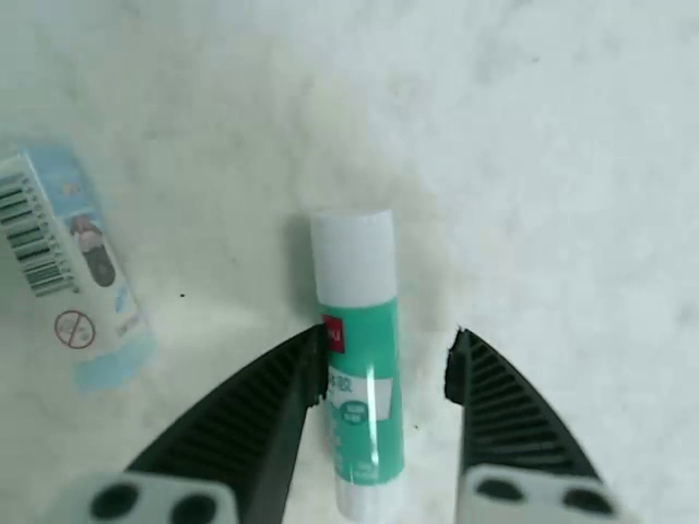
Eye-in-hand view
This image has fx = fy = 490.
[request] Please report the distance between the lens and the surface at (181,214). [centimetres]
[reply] Approximately 12.9 cm.
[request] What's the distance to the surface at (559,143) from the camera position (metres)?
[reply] About 0.123 m.
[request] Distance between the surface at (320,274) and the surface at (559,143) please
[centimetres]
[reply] It's about 6.8 cm.
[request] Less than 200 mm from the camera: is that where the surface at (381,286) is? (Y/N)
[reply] Y.
